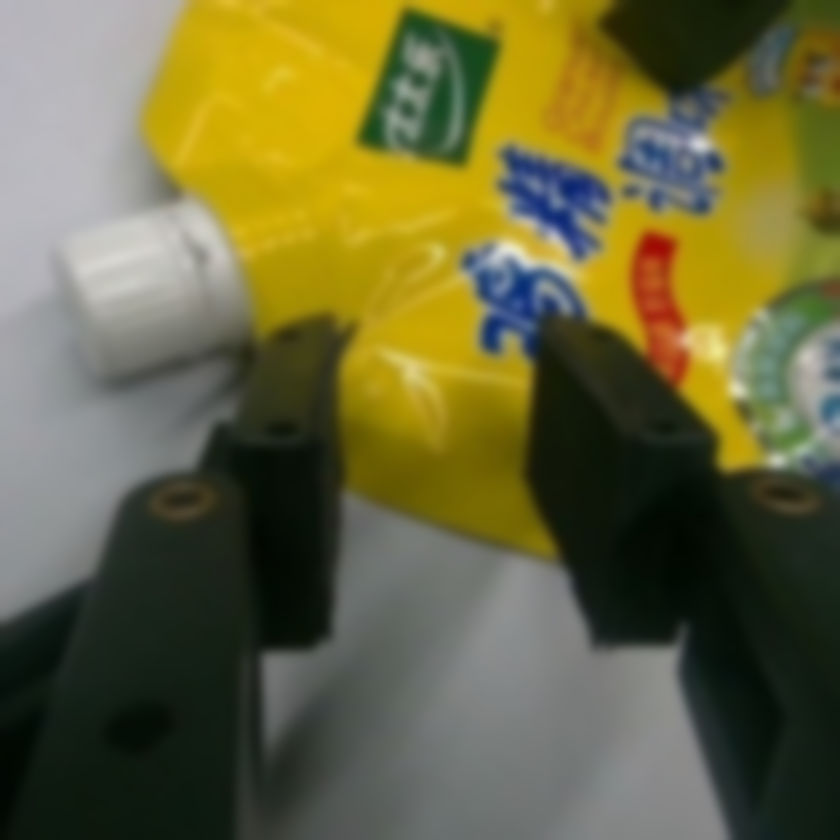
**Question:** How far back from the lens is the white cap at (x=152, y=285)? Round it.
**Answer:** Around 10 cm.

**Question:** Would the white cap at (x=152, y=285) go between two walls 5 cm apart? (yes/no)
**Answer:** Yes

